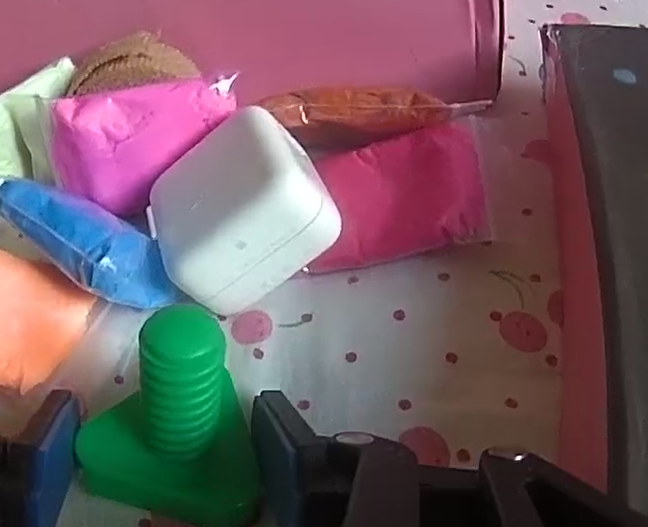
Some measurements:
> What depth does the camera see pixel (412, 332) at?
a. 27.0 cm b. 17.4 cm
b.
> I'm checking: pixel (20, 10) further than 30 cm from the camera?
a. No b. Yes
a.
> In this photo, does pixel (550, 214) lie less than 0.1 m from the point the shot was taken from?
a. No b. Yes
a.
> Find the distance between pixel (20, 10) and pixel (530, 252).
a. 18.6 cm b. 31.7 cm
a.
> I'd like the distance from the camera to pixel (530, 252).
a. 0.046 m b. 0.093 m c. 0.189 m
c.
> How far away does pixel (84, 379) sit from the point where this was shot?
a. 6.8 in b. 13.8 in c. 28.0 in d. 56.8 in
a.
